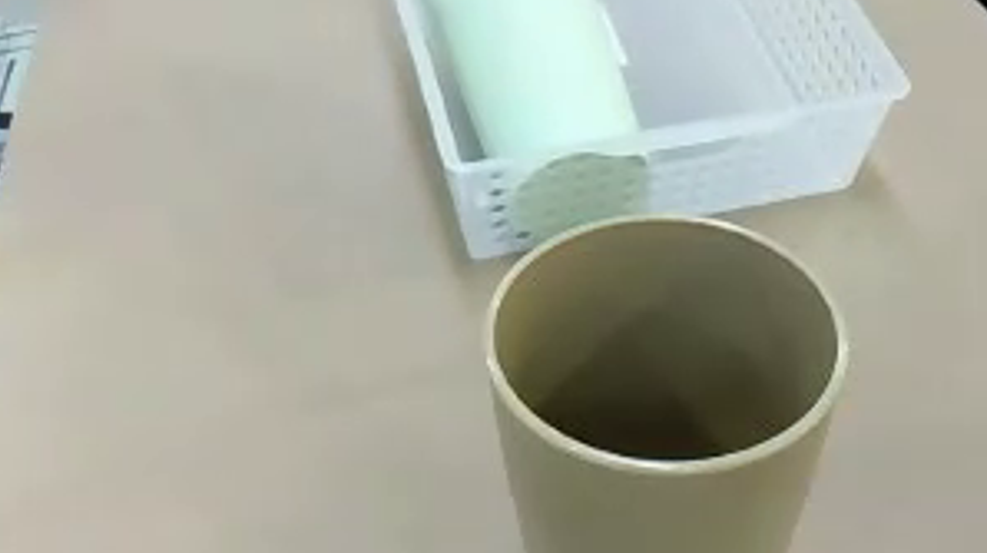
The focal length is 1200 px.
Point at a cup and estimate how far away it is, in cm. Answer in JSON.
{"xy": [664, 355], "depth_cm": 34.4}
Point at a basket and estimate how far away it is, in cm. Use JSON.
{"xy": [760, 74], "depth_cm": 64.3}
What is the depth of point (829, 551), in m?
0.42
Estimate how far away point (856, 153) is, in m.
0.56
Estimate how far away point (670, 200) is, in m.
0.54
